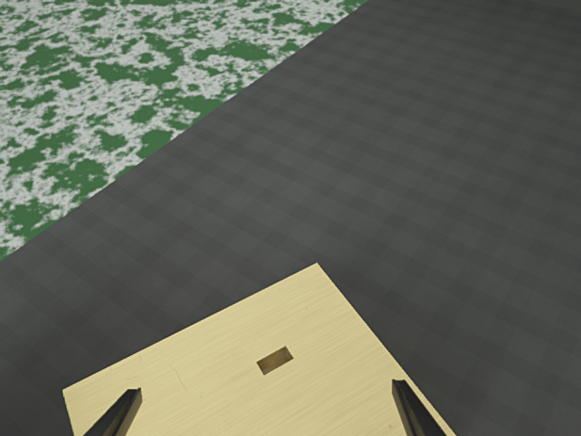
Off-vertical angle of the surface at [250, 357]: 89 degrees
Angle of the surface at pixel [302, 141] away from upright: 90 degrees
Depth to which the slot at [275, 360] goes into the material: 1.0cm
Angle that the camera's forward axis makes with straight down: 44 degrees
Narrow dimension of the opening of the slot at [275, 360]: 0.7cm
